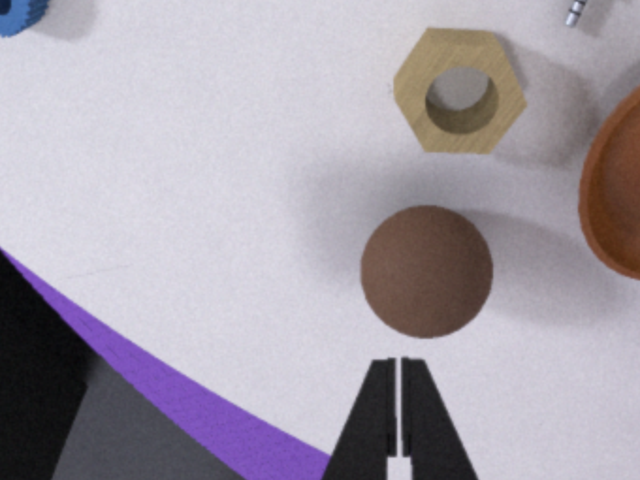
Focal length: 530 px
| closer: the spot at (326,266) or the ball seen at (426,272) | the ball seen at (426,272) |
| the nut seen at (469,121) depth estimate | 5.8 inches |
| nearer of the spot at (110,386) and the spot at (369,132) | the spot at (369,132) |
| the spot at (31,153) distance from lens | 7.1 inches |
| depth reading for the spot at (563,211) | 6.8 inches |
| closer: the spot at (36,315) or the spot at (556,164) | the spot at (556,164) |
